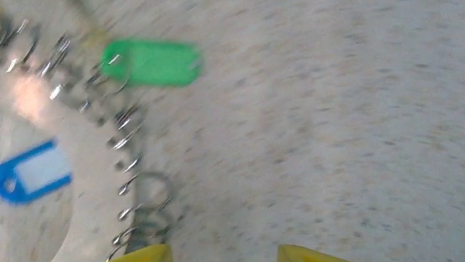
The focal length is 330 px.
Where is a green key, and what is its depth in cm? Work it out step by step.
Pixel: (139, 62)
Opposite edges: (102, 61), (201, 64)
Size in pixels = √((201 − 102)² + (64 − 61)²) = 99 px
Actual size ≈ 4.9 cm
Depth = focal length × actual size / size in pixels = 330 × 4.9 / 99 = 16.3 cm
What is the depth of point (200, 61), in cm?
16.9
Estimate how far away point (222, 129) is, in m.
0.168
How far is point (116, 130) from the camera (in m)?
0.162
